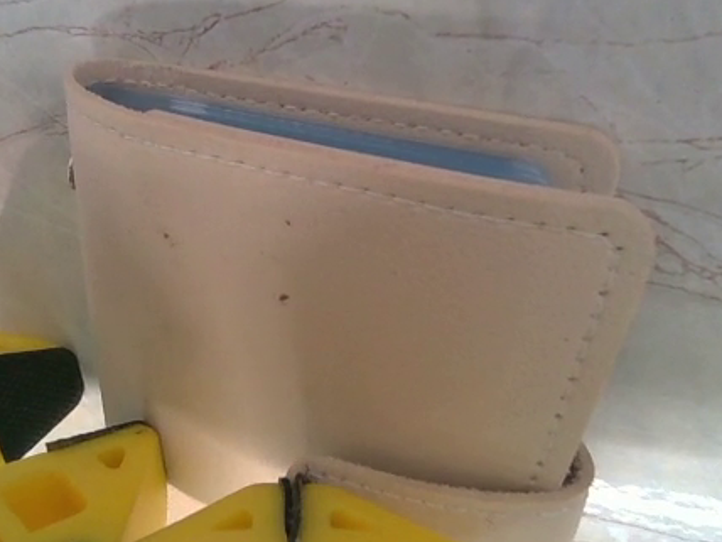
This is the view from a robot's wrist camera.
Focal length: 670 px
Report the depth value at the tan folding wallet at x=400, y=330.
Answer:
That's 3.3 inches.
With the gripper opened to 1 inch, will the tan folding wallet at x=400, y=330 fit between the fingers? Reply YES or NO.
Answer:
NO.
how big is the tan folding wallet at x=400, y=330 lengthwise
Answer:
Estimated 3.1 inches.
